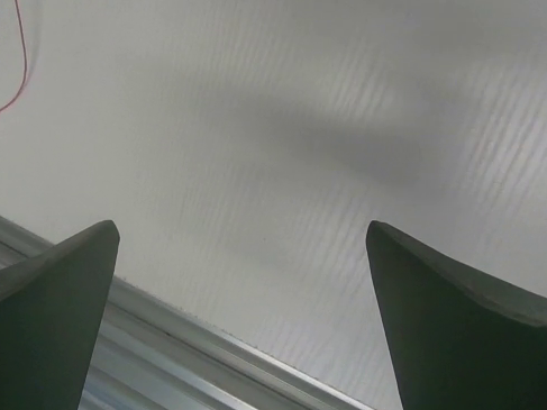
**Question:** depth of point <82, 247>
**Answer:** Its depth is about 11.6cm.

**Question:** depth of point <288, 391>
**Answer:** Its depth is about 28.4cm.

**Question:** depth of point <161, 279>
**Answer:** Its depth is about 29.0cm.

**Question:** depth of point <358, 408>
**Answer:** Its depth is about 27.2cm.

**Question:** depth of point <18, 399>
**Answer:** Its depth is about 8.5cm.

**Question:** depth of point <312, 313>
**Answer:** Its depth is about 26.4cm.

